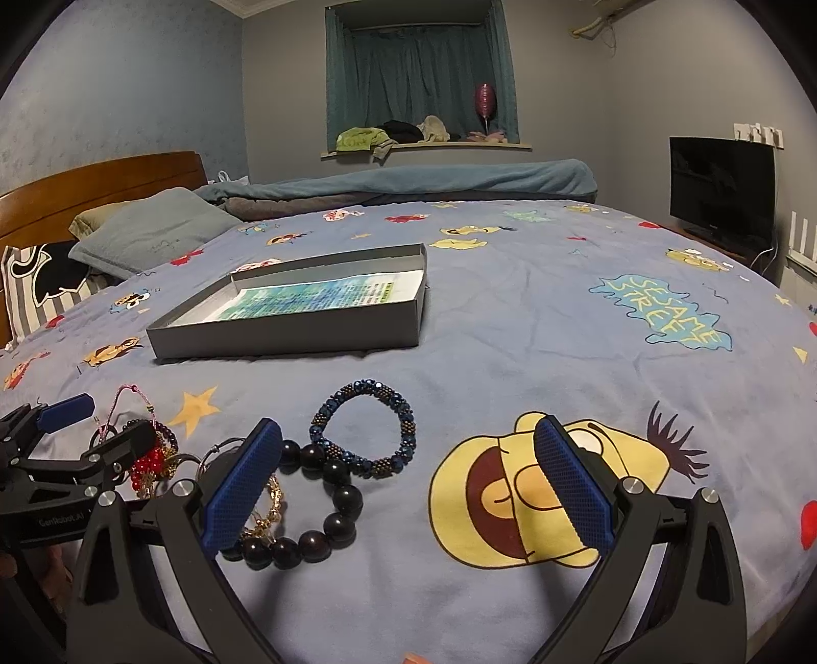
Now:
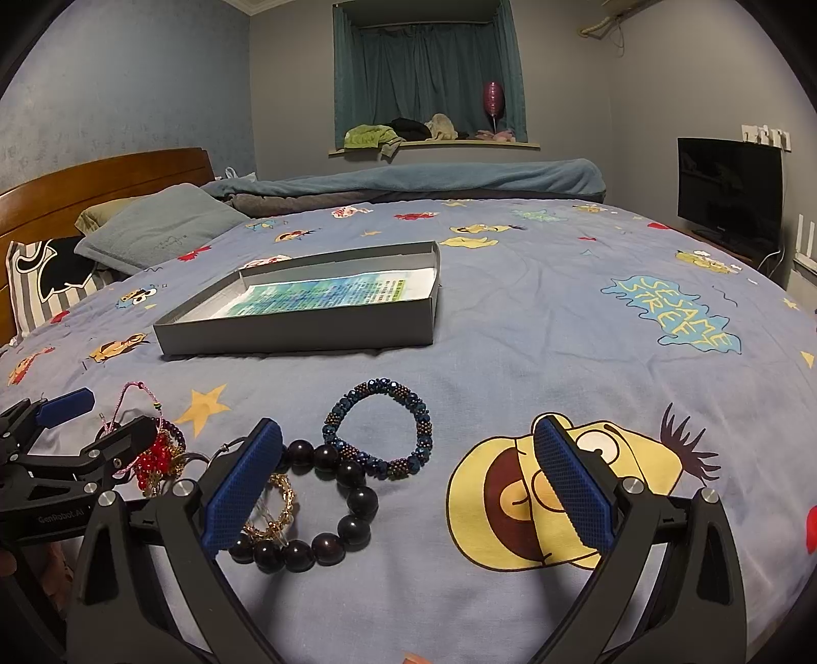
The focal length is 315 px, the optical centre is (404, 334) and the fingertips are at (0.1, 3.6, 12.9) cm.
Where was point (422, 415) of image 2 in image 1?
[406, 415]
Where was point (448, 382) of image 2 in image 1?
[432, 382]
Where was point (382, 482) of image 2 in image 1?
[367, 480]
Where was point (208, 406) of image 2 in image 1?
[199, 408]
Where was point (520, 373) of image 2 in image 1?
[503, 371]
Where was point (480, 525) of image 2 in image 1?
[462, 522]
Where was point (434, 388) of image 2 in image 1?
[418, 388]
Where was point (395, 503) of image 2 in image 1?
[379, 501]
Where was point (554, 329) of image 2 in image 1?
[540, 329]
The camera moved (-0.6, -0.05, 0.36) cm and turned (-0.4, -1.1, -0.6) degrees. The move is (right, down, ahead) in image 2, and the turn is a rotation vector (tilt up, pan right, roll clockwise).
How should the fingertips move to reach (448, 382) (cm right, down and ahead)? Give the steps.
Match in image 1: (432, 382)
Lens distortion: too large to triangulate
Estimated depth ~ 18.3 cm
Right of the camera = (x - centre x) * depth / focal length = (448 - 404) * 18.3 / 315 = 2.6 cm
Down from the camera = (y - centre y) * depth / focal length = (382 - 334) * 18.3 / 315 = 2.8 cm
Offset = (right, down, depth) - fingertips = (2.6, 2.8, 18.3) - (0.1, 3.6, 12.9) = (2.5, -0.8, 5.4) cm
Between the fingers? no
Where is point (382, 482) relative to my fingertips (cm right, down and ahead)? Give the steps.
Match in image 1: (367, 480)
Lens distortion: too large to triangulate
Estimated depth ~ 13.7 cm
Right of the camera ~ -1.0 cm
Down from the camera ~ 7.0 cm
Offset = (right, down, depth) - fingertips = (-1.0, 7.0, 13.7) - (0.1, 3.6, 12.9) = (-1.1, 3.4, 0.8) cm
Between the fingers? no
